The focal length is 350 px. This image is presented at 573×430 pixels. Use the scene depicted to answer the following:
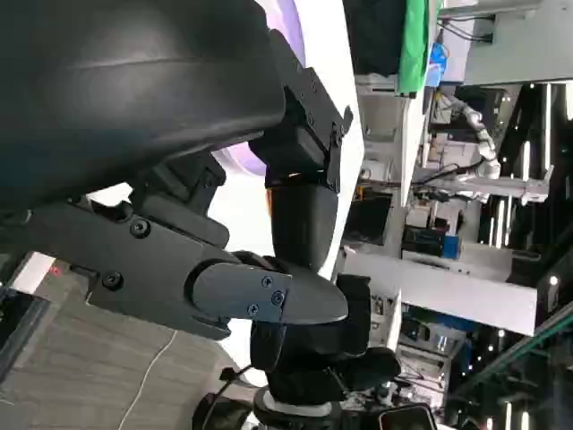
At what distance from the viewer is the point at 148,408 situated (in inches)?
47.59

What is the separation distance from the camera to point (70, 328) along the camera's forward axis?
90.1 centimetres

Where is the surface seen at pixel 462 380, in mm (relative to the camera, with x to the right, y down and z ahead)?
(1984, 1908, 4049)

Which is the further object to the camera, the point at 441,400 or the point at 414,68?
the point at 441,400

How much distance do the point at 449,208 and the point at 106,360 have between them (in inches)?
168.63

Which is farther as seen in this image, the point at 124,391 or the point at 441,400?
the point at 441,400

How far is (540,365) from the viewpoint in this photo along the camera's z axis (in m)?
3.763

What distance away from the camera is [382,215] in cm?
266.6

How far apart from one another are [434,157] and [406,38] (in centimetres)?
269.3

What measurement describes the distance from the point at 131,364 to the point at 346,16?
120.9cm

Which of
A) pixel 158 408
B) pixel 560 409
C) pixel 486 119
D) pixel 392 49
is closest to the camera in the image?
pixel 392 49

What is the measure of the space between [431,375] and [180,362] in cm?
364.4

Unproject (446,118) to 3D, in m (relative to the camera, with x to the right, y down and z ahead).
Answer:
(1.096, -0.694, 2.482)

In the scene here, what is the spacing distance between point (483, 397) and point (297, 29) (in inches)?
185.57

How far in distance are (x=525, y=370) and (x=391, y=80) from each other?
416.3 centimetres

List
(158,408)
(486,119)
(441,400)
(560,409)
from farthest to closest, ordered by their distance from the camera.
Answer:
1. (441,400)
2. (560,409)
3. (486,119)
4. (158,408)

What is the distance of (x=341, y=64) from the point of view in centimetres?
65.3

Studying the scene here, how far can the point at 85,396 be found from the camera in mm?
969

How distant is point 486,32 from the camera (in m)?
1.344

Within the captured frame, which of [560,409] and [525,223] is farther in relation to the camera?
[525,223]

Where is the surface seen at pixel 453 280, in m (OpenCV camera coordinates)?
(1.302, 0.519, 2.820)

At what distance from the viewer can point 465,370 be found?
160.06 inches

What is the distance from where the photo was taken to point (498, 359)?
3872mm
